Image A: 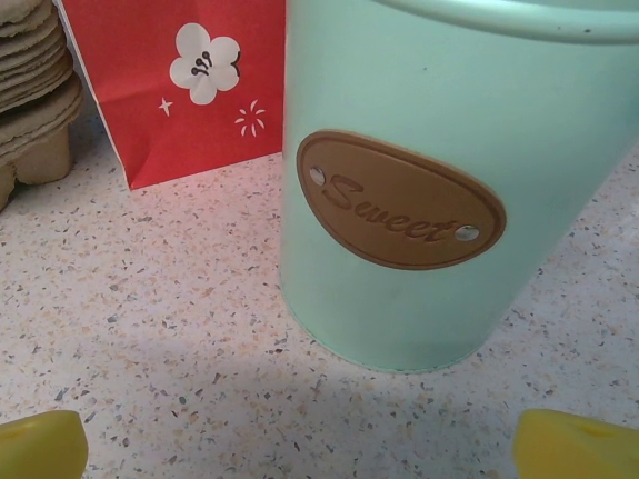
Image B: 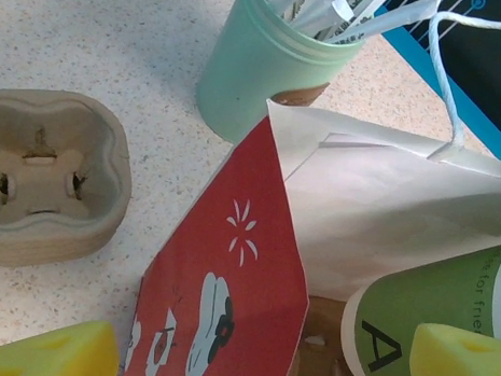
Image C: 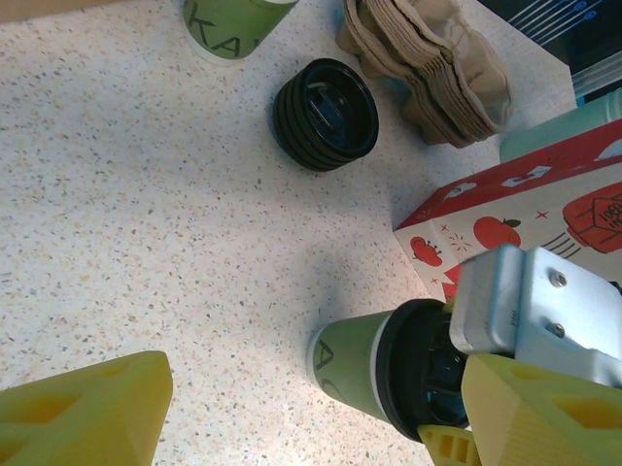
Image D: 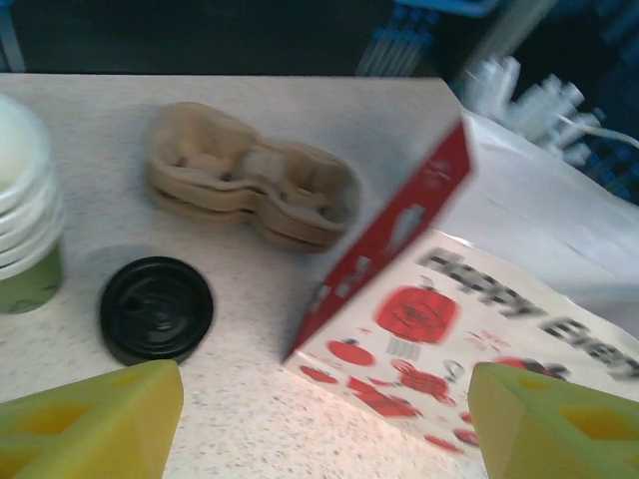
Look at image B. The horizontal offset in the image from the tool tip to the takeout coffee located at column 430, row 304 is 0.07 metres right.
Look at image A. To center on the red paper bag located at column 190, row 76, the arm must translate left.
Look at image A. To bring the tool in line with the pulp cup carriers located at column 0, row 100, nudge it left.
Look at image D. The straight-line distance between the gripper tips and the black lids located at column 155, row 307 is 0.27 metres.
